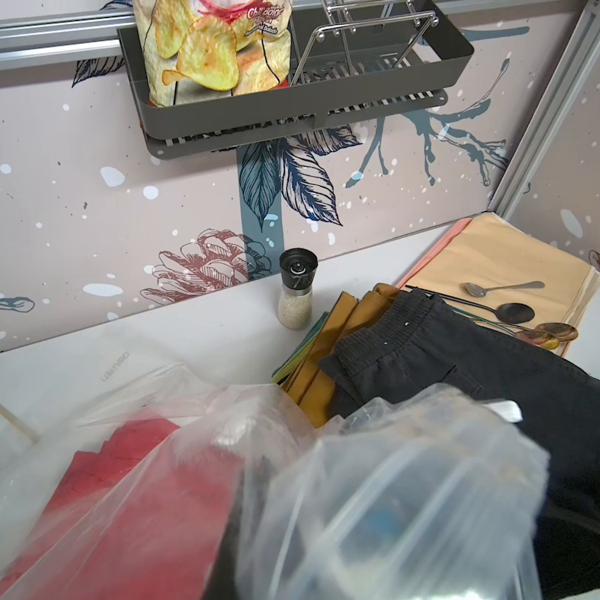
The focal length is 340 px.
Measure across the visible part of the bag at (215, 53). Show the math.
Actual size ≈ 15.5 cm
Edges: (143, 53), (289, 53)
Apparent size = 289 − 143 = 146 px
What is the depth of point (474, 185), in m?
0.82
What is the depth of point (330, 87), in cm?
36.5
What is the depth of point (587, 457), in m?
0.33
